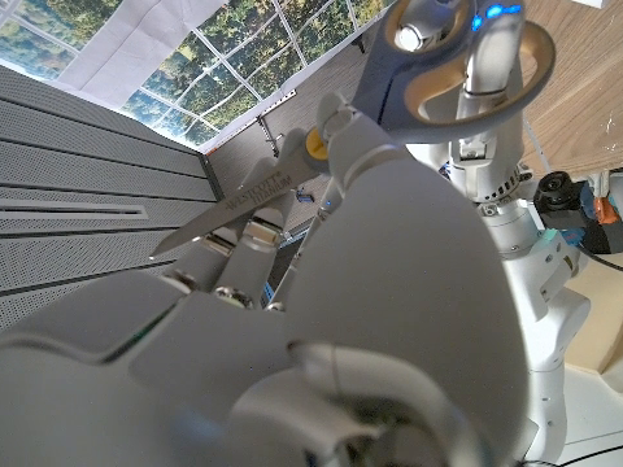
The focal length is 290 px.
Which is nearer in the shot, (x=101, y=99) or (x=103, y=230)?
(x=101, y=99)

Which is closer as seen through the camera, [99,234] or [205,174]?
[99,234]

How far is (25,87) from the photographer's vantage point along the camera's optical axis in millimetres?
1365

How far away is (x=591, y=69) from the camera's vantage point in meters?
0.35

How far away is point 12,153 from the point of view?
3.993 ft

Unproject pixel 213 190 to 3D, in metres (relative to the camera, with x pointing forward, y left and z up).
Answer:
(2.355, 0.780, 0.319)

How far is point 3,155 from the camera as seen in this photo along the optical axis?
1189 mm

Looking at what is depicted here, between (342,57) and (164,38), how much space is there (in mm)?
1621

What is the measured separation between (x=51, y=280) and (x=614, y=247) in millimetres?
3014

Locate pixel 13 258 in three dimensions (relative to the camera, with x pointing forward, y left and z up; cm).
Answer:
(106.1, 105.5, -8.5)

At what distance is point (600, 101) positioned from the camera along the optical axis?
1.176 feet

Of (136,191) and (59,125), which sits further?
(136,191)

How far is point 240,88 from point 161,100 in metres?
0.26

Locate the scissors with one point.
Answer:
(419, 78)

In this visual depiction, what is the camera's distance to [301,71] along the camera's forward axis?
108.4 cm

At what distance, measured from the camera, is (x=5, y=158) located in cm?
119.1

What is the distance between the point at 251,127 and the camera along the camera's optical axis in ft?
7.51

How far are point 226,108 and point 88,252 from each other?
0.87m
